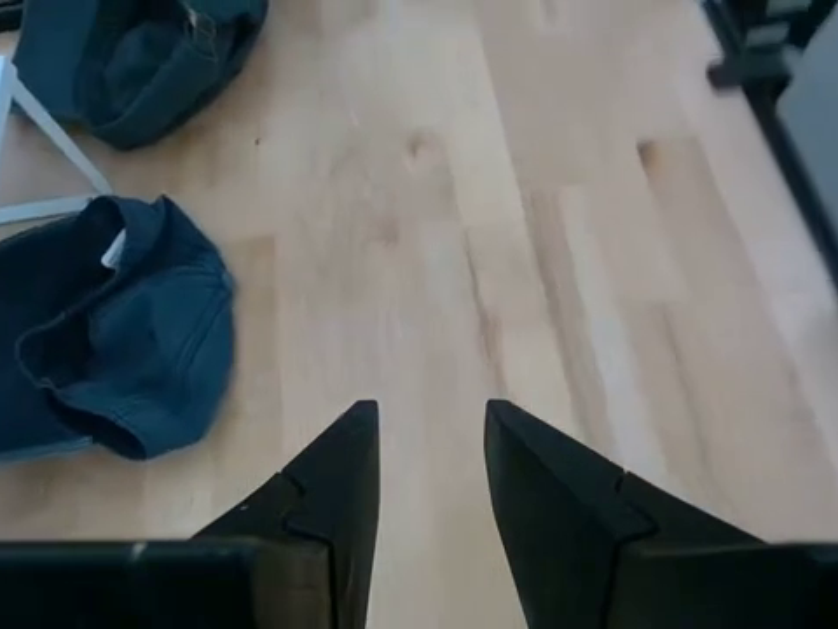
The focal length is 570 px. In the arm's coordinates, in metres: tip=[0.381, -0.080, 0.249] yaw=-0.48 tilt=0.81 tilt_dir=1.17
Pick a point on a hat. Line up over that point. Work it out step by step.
Hat: at (95, 352)
Where the gripper would land: (430, 540)
Offset right in the image ≈ -0.227 m
Offset up in the image ≈ 0.123 m
Image right, in the arm's axes = (cos(yaw), sin(yaw)) = (cos(-0.48), sin(-0.48)) = (0.887, -0.462)
Image up, in the arm's axes = (-sin(yaw), cos(yaw)) = (0.462, 0.887)
Move = offset right * image right + offset up * image up = -0.227 * (0.887, -0.462) + 0.123 * (0.462, 0.887) = (-0.145, 0.214) m
New position = tip + move = (0.381, -0.080) + (-0.145, 0.214) = (0.236, 0.134) m
Distance to move = sqrt((-0.145)^2 + 0.214^2) = 0.258 m
Lined up before moving (within 0.02 m)? 0.258 >= 0.02, so no
